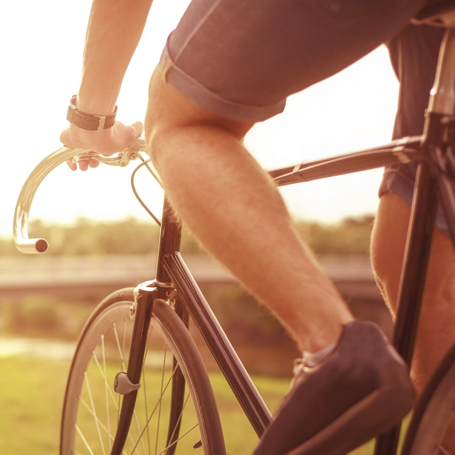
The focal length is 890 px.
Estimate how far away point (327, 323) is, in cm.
109.7
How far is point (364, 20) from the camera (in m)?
1.089
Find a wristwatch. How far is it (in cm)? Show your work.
Pixel: (88, 117)
Endpoints: (67, 111), (113, 125)
Size in pixels = √((113 - 67)² + (125 - 111)²) = 48 px
True size ≈ 8.3 cm
Depth = focal length × true size / size in pixels = 890 × 8.3 / 48 = 153.9 cm
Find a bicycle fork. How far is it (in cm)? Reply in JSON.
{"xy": [129, 398], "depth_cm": 169.6}
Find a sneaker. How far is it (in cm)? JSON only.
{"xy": [337, 405], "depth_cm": 107.9}
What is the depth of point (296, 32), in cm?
110.5
